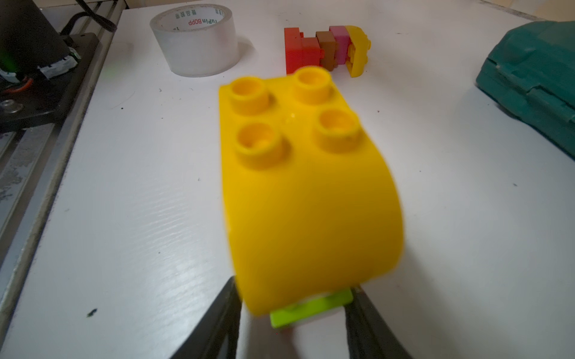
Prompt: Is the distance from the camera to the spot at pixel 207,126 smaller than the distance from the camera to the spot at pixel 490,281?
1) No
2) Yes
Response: 1)

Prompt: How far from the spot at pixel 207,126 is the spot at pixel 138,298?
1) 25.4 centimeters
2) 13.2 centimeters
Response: 2)

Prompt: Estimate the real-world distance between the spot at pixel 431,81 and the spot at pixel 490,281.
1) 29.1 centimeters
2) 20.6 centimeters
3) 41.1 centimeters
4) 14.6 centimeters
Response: 2)

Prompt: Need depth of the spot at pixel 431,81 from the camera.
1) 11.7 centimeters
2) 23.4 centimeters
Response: 2)

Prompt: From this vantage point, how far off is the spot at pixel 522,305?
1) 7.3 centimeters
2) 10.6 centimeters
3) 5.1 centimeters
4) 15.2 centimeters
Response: 2)

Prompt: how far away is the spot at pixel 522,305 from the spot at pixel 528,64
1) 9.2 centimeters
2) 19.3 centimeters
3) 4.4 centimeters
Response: 2)

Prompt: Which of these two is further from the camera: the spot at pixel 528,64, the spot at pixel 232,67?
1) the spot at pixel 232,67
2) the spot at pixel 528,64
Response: 1)

